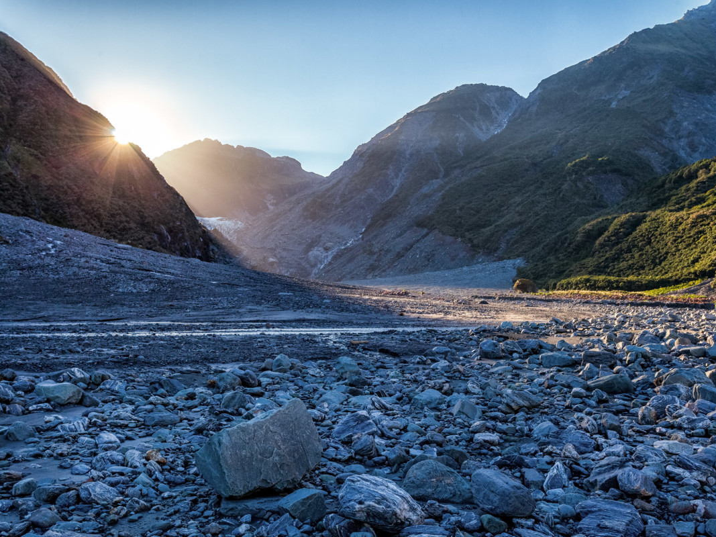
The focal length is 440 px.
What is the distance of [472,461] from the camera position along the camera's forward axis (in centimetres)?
440

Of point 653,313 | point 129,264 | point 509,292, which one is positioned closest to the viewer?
point 653,313

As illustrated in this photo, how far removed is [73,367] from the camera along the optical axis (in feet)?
26.2

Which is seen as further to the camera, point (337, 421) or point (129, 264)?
point (129, 264)

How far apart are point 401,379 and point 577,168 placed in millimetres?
82561

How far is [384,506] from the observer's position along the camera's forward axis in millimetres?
3222

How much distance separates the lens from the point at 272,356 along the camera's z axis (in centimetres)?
1028

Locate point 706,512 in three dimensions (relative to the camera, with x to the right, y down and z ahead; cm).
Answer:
(276, 193, 343)

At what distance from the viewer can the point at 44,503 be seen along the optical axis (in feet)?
11.4

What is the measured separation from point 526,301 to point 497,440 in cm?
2839

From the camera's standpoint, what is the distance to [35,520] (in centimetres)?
318

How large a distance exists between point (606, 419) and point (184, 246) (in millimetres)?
45962

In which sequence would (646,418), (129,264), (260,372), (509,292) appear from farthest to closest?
1. (509,292)
2. (129,264)
3. (260,372)
4. (646,418)

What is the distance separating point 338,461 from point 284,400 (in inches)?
79.1

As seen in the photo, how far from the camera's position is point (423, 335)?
1417 cm

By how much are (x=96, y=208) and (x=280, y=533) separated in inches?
1703

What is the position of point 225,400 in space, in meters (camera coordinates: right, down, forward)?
(-1.79, 1.78, 6.02)

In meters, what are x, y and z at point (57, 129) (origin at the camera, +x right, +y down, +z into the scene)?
(-28.23, -13.02, 42.44)

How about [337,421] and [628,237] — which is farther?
[628,237]

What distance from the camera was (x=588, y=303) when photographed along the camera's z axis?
91.4ft

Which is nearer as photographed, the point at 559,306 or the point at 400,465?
the point at 400,465

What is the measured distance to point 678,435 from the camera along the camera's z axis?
483 cm

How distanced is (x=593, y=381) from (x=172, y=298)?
62.7ft
